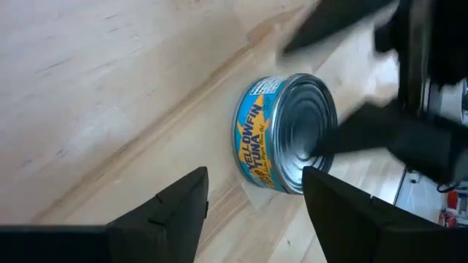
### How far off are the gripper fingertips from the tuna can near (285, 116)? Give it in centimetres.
About 4 centimetres

